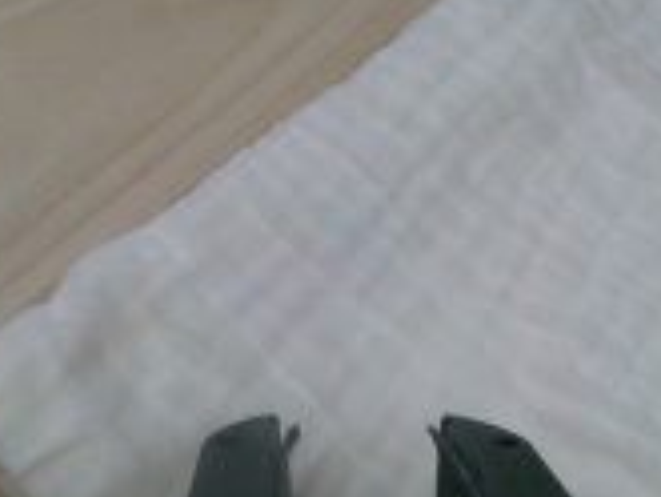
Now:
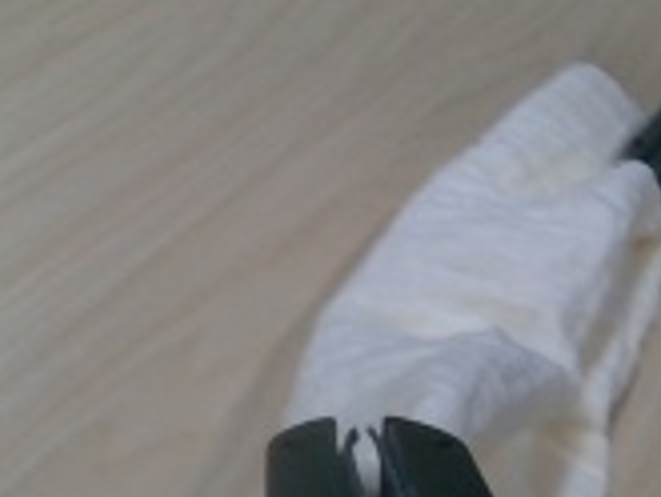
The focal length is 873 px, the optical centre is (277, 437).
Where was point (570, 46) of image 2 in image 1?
out of view
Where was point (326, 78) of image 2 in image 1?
out of view
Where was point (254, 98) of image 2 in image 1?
out of view
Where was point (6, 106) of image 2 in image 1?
out of view
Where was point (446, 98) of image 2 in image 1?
out of view
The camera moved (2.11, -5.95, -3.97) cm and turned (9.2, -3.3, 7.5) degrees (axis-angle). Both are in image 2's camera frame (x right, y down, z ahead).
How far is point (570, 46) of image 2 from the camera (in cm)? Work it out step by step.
Same point in image 1: out of view, so can't triangulate
Depth ≈ 36.0 cm
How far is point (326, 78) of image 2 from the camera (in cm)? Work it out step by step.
Same point in image 1: out of view, so can't triangulate
Depth ≈ 34.1 cm
